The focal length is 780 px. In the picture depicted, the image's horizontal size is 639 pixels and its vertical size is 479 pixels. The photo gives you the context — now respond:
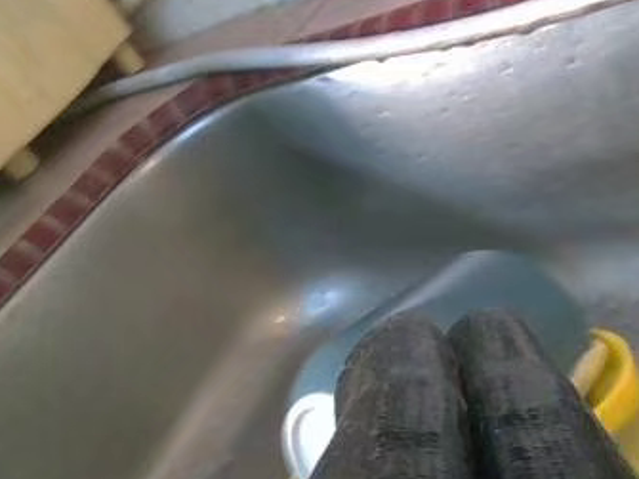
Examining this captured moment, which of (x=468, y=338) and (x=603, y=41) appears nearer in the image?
(x=468, y=338)

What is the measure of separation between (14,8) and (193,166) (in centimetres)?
14.8

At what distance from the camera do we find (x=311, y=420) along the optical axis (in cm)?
24.4

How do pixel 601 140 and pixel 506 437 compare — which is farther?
pixel 601 140

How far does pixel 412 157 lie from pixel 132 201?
162mm

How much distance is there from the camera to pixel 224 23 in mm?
512

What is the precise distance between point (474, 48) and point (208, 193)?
0.191 metres

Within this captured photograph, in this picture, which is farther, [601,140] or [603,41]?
[601,140]

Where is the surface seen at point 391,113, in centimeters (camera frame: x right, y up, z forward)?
(3.4, 5.8, 36.1)

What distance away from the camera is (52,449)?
39.9 centimetres

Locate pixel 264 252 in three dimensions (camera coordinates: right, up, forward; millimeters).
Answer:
(-32, -9, 461)

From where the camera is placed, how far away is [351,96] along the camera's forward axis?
37.0 cm

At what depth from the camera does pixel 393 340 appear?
8.4 cm

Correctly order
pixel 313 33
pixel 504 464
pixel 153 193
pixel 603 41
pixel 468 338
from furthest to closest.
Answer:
pixel 153 193, pixel 313 33, pixel 603 41, pixel 468 338, pixel 504 464

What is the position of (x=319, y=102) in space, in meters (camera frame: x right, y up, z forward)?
(0.001, 0.067, 0.385)

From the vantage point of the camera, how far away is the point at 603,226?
0.333m

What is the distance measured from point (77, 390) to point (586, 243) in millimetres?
270

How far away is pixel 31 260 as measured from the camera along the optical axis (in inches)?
16.13

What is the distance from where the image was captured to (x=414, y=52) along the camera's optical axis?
328 mm

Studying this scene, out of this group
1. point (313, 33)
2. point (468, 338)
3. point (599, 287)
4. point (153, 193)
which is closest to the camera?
point (468, 338)

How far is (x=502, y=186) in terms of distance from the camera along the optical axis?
0.353 metres

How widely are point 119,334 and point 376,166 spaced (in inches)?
6.63

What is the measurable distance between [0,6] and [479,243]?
30.9 centimetres
